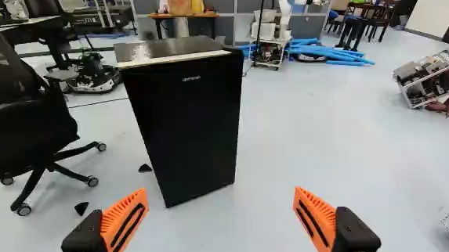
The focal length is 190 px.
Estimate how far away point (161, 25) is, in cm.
293.0
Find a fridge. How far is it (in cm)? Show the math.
Location: (185, 125)
Opposite edges: (138, 127), (241, 92)
Apparent span = √((241 - 138)² + (127 - 92)²) = 109 px
Actual span ≈ 44.7 cm
Distance from the camera = focal length × actual span / apparent span = 190 × 44.7 / 109 = 77.9 cm
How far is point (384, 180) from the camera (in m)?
1.26
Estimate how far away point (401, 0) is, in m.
5.50
